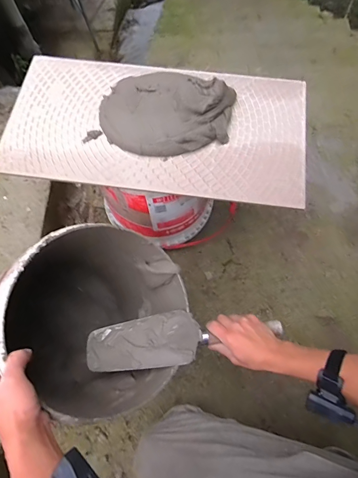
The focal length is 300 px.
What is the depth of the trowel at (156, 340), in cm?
56.8
